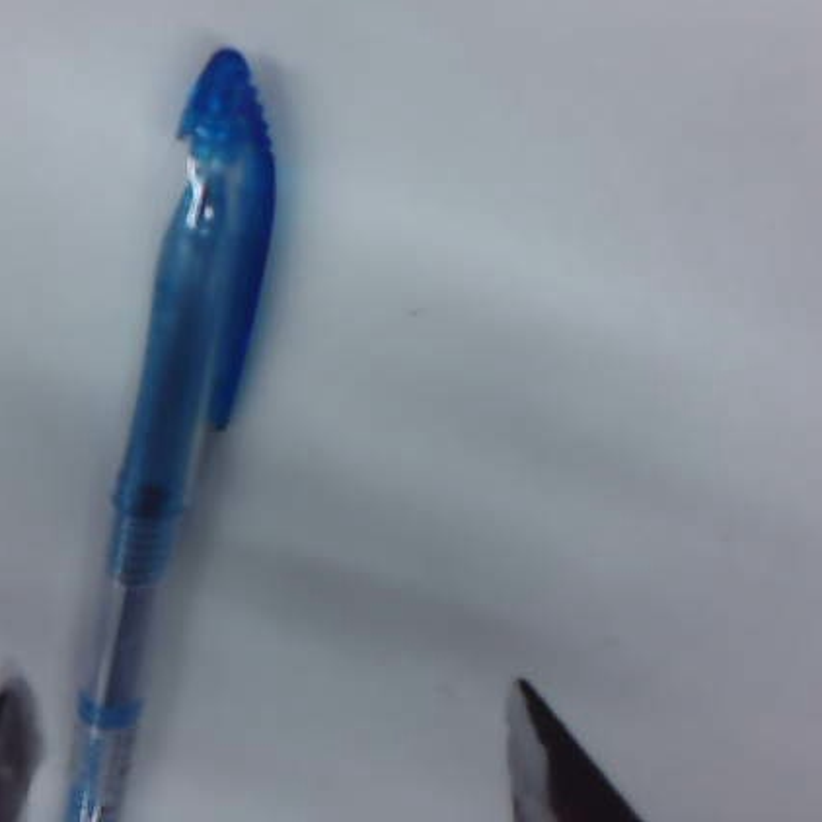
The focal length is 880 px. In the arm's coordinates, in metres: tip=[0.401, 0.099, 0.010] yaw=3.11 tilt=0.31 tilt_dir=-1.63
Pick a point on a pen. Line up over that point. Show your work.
Pen: pixel (211, 258)
Where the gripper would land: (299, 502)
Error right in the image ≈ -0.012 m
Error up in the image ≈ 0.042 m
Image right, in the arm's axes = (cos(yaw), sin(yaw)) = (cos(3.11), sin(3.11)) = (-1.000, 0.032)
Image up, in the arm's axes = (-sin(yaw), cos(yaw)) = (-0.032, -1.000)
Move = error right × image right + error up × image up = -0.012 × (-1.000, 0.032) + 0.042 × (-0.032, -1.000) = (0.011, -0.042) m
Goal = tip + move = (0.401, 0.099) + (0.011, -0.042) = (0.412, 0.057) m
Distance to move = √(0.011² + (-0.042)²) = 0.043 m
Lined up before moving (within 0.02 m)? 0.043 ≥ 0.02, so no
